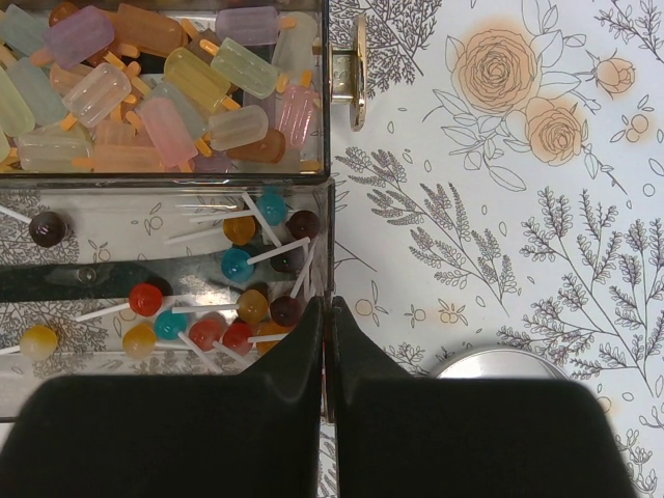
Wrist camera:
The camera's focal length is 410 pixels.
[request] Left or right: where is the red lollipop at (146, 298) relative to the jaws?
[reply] Left.
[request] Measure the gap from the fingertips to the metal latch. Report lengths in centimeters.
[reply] Approx. 9.8 cm.
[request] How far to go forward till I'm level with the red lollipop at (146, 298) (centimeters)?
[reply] Approx. 2.0 cm.
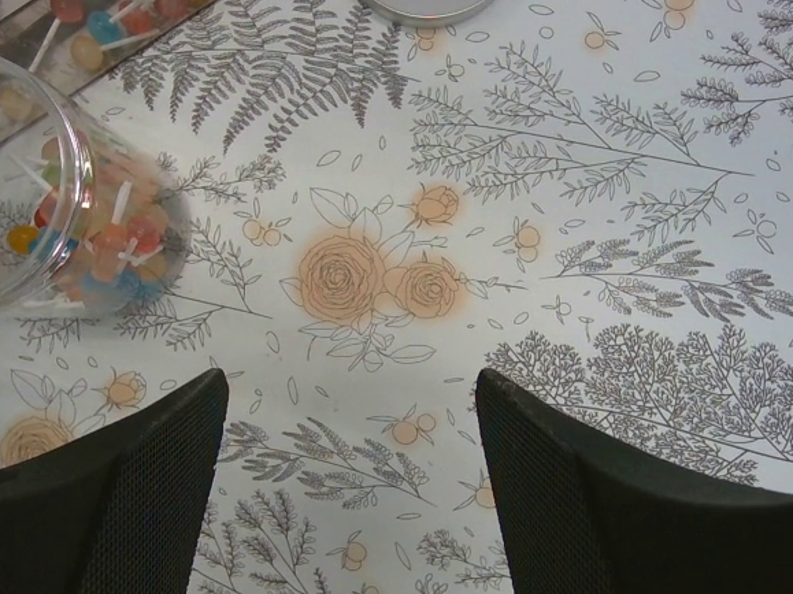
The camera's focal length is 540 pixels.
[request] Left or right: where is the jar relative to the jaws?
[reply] Left.
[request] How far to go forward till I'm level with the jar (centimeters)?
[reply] Approx. 4.5 cm.
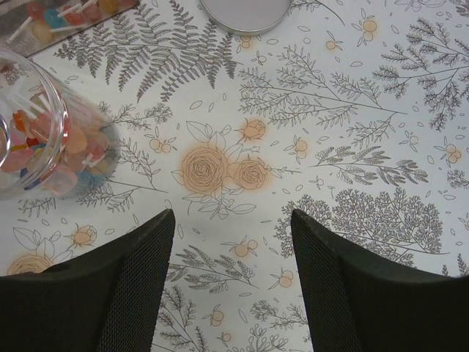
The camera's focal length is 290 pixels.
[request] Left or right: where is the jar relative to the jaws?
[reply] Left.
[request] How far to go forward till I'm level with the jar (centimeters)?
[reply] Approx. 3.5 cm.
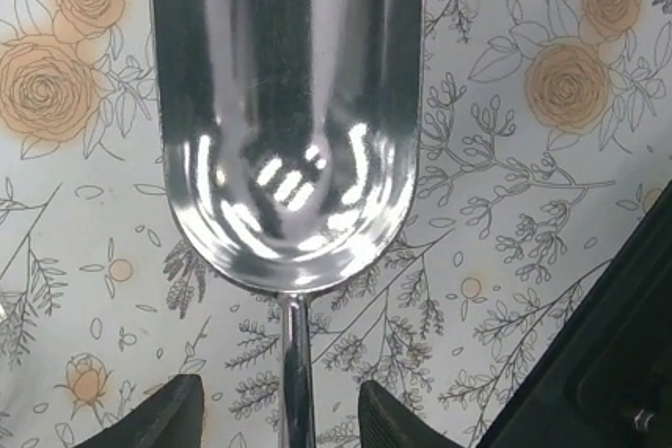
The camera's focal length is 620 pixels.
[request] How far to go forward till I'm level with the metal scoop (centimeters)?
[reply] Approx. 5.4 cm.
